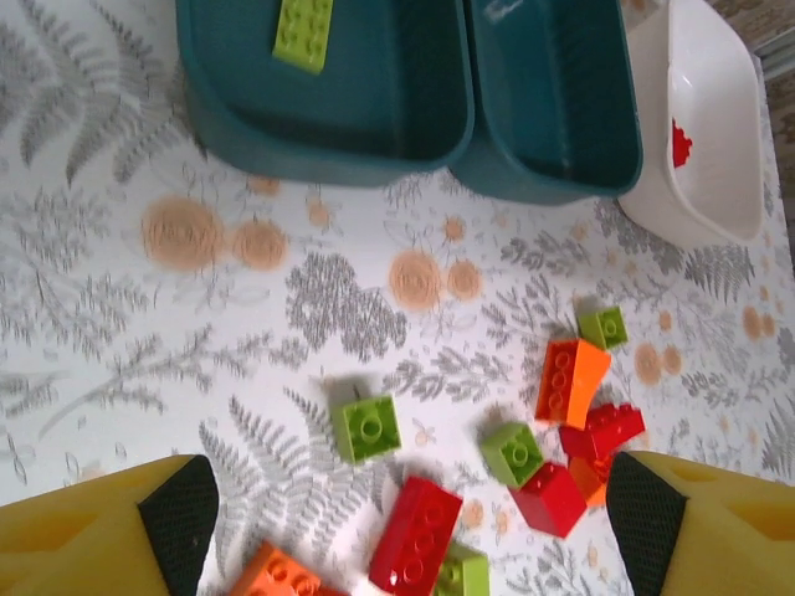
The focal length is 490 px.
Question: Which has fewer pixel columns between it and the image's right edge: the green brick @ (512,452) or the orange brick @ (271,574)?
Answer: The green brick

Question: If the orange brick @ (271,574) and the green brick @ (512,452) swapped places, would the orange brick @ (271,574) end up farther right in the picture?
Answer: Yes

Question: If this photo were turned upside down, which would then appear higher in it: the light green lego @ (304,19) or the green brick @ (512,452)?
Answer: The green brick

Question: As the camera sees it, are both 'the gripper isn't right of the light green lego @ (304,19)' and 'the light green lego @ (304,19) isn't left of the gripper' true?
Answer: No

